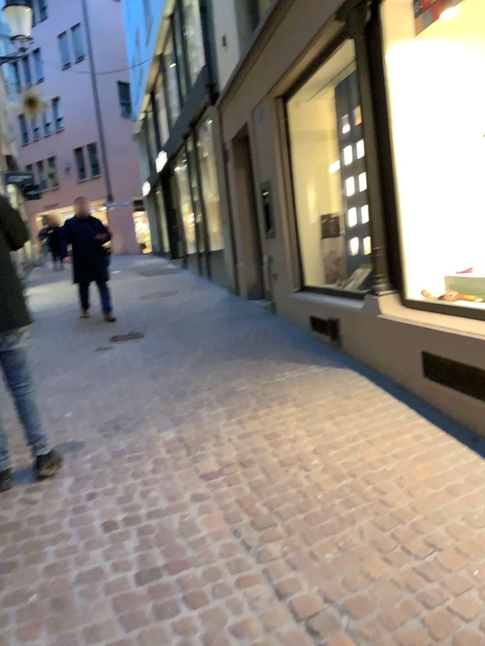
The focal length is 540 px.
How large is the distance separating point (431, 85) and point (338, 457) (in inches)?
101

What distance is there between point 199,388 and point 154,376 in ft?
1.98

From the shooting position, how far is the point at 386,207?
371cm

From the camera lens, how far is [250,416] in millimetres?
3463

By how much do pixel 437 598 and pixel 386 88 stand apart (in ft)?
10.1

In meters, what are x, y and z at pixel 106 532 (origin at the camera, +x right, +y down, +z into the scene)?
(-0.57, 0.92, 2.29)

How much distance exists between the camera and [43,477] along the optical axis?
2846mm

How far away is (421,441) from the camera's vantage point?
284 centimetres

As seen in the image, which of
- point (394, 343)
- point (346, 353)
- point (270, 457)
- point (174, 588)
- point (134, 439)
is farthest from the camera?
point (346, 353)

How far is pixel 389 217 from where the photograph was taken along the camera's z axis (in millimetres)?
3707

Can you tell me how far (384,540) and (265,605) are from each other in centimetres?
56

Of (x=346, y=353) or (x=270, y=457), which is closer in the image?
(x=270, y=457)

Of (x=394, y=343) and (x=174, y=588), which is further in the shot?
(x=394, y=343)

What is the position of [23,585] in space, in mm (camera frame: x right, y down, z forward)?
(-800, 987, 1969)

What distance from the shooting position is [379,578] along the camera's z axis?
189 centimetres

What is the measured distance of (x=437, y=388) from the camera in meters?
3.13

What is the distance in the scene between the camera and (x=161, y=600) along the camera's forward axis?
1859 mm

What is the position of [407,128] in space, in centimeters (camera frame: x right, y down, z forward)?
(113, -128, 366)

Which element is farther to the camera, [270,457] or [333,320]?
[333,320]

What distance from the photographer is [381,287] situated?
3.94 meters

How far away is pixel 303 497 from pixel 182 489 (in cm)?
60

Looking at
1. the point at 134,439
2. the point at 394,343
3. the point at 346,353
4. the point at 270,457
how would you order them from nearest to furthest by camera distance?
the point at 270,457
the point at 134,439
the point at 394,343
the point at 346,353

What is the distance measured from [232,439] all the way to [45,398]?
5.90 feet
